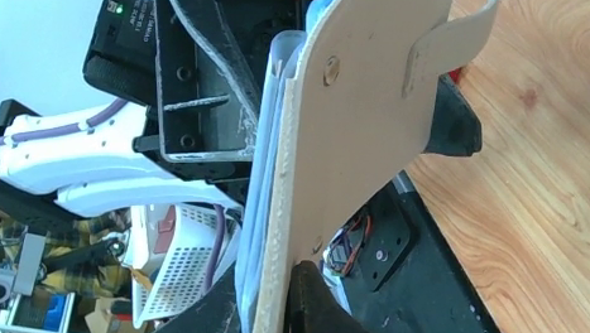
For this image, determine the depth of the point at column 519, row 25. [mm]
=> about 398 mm
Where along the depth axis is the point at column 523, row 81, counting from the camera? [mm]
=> about 378 mm
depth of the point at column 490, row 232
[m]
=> about 0.363 m
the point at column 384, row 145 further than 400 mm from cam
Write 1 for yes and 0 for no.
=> 0
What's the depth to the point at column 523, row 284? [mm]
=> about 324 mm
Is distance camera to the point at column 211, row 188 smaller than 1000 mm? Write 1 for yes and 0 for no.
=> 1
